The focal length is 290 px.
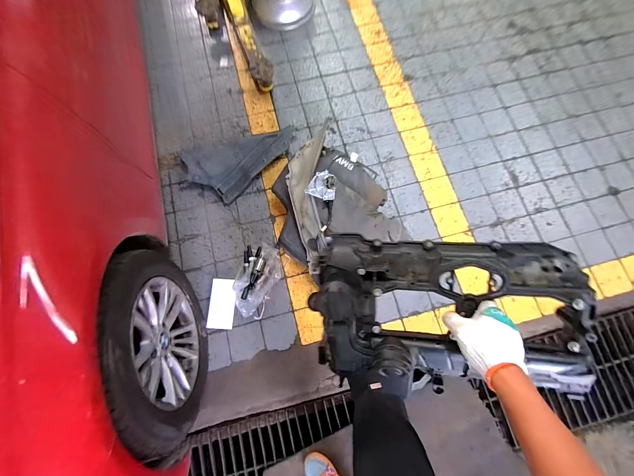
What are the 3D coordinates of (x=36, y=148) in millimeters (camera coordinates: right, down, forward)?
(-680, -216, 706)

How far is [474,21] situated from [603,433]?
2024 mm

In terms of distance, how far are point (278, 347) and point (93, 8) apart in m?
1.51

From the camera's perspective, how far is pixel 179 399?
37.94 inches

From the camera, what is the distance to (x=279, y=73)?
5.208ft

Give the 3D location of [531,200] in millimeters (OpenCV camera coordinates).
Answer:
(997, -172, 1352)

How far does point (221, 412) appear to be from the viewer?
3.884ft

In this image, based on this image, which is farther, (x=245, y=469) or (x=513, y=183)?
(x=513, y=183)

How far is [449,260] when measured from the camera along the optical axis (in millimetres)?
516

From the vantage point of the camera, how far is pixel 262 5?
5.138ft

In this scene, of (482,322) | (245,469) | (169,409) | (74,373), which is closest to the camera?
(482,322)

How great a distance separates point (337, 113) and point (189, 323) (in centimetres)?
121.8

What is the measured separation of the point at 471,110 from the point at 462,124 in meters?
0.10

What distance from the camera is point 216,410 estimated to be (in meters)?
1.18

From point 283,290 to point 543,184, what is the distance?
1.32m

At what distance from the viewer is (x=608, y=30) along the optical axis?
1.54 m

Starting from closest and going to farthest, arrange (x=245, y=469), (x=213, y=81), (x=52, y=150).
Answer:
(x=52, y=150)
(x=245, y=469)
(x=213, y=81)

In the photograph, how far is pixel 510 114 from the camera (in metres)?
1.47

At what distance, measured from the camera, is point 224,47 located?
5.298 feet

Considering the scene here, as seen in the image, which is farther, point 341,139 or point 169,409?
point 341,139

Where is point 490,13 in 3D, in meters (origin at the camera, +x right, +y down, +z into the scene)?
(0.961, -1.241, 1.614)

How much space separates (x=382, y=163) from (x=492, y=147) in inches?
21.46
